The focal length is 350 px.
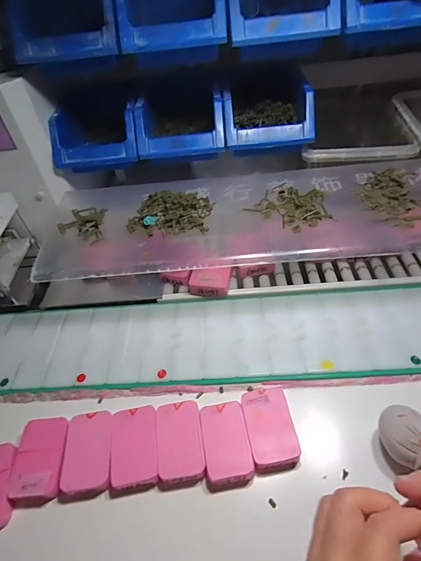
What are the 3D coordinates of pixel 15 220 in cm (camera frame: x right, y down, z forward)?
(-30.2, -9.4, 53.8)

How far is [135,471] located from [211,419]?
85 mm

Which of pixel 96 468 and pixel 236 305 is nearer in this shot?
pixel 96 468

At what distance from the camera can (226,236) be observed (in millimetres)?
553

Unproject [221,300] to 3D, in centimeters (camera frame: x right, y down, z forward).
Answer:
(1.5, 2.7, 46.7)

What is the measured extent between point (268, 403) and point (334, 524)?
0.467 feet

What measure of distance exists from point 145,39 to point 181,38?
41 mm

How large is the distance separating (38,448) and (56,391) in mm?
66

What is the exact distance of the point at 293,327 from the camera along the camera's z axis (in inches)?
16.88

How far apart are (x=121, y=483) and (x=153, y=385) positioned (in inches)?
4.04

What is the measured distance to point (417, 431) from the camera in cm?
30.2

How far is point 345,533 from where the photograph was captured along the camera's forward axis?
21.0 centimetres

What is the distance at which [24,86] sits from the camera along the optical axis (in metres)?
0.44

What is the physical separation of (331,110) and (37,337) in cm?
62.8

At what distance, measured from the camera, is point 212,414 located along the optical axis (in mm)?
355

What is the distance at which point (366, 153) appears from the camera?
0.49 metres

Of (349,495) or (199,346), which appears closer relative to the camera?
(349,495)

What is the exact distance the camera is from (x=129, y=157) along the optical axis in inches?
19.52

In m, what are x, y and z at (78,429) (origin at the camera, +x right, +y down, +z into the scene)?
(-0.137, 0.154, 0.358)

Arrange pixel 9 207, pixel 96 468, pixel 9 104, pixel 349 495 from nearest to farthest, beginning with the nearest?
1. pixel 349 495
2. pixel 96 468
3. pixel 9 104
4. pixel 9 207

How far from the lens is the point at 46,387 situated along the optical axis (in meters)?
0.40

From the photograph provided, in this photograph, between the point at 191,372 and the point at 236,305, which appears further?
the point at 236,305

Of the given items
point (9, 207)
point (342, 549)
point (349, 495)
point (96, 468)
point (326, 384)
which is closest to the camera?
point (342, 549)
